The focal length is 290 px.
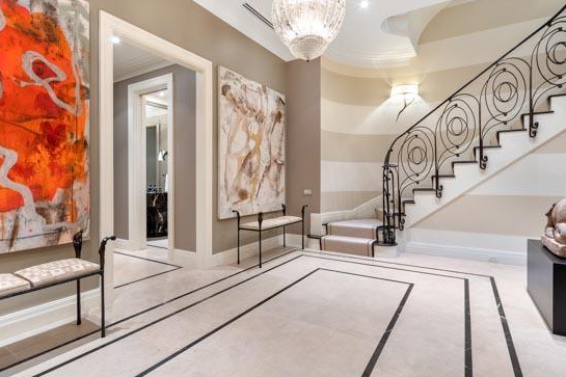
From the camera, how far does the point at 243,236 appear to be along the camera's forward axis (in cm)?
459

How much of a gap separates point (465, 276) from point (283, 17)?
11.9 feet

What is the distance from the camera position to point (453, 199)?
4.65 meters

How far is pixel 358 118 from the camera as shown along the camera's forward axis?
20.0ft

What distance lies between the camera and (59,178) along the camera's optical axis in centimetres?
239

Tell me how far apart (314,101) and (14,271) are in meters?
4.61

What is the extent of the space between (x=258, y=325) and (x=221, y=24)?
385 centimetres

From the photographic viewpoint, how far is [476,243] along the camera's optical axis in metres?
4.52

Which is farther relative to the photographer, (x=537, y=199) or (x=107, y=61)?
(x=537, y=199)

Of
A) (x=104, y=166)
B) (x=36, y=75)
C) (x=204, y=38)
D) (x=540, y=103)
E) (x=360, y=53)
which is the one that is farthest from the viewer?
(x=360, y=53)

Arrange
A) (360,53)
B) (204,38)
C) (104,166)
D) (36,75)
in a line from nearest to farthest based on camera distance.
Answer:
(36,75)
(104,166)
(204,38)
(360,53)

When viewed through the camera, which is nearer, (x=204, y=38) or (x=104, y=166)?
(x=104, y=166)

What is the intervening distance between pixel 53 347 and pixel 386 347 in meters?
2.37

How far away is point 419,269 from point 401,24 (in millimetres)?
3969

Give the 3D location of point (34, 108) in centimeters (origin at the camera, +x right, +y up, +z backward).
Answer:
(-189, 61, -222)

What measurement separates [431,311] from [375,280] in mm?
865

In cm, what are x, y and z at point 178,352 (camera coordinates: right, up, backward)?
(-72, -113, -203)

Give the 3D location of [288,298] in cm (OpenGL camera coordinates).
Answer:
(5, -112, -301)

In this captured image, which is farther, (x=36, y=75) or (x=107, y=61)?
(x=107, y=61)

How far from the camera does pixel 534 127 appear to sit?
4052 mm

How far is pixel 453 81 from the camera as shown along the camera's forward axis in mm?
5540

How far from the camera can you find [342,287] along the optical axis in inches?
131

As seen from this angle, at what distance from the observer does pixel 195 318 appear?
255 cm
